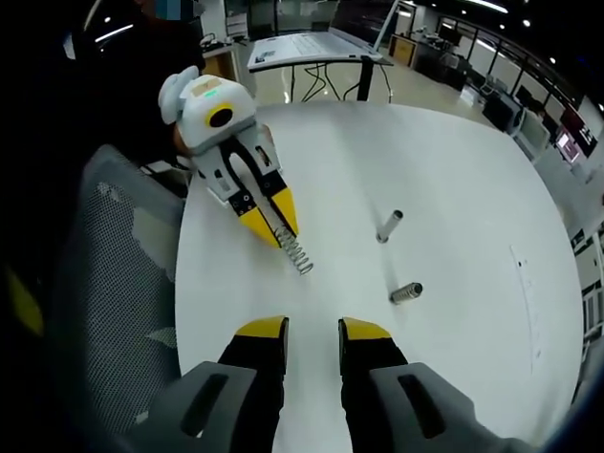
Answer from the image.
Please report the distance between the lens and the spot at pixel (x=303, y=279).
22.7 cm.
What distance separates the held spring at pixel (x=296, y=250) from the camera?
19.8 cm.
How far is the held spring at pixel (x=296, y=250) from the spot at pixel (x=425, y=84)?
443.8 cm.
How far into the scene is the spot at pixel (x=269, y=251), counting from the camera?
24.5 cm.
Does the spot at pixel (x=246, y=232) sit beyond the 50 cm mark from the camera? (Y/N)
N.
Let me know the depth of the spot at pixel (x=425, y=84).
265.9 cm.
